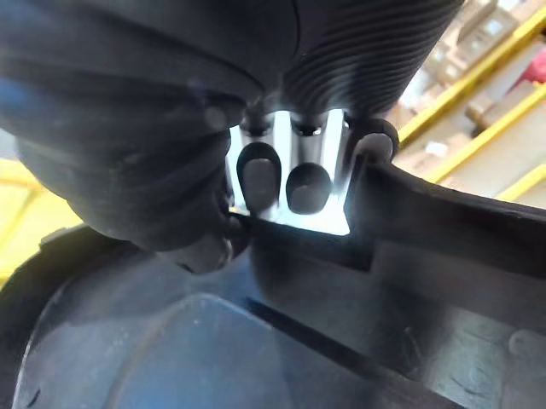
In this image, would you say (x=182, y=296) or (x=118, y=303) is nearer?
(x=182, y=296)

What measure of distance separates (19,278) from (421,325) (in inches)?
6.73

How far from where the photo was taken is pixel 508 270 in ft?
0.214

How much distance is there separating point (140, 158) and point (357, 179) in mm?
60

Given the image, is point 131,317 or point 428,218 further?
point 131,317

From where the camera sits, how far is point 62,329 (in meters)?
0.135

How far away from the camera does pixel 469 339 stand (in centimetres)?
6.9

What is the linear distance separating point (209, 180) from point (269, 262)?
0.051m

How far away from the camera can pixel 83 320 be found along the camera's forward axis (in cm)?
14.3

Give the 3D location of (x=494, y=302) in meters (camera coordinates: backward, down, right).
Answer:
(-0.072, 0.024, 0.063)

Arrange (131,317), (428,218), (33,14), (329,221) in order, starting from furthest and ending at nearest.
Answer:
(131,317) > (329,221) > (428,218) > (33,14)

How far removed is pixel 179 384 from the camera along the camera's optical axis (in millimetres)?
112

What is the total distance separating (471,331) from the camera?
7.0 cm

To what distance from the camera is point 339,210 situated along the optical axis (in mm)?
95

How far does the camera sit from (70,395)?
4.52 inches

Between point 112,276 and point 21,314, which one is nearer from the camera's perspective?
point 21,314

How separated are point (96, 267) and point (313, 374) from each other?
0.155 m

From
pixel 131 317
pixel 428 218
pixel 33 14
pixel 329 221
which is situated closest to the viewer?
pixel 33 14

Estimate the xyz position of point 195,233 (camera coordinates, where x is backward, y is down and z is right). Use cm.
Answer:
(-8.3, 0.6, -2.3)

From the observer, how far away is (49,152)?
48 mm

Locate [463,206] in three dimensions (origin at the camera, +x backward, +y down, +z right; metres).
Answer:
(-0.065, -0.002, 0.049)

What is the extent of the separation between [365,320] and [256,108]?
0.078 metres

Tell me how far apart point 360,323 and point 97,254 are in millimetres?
165
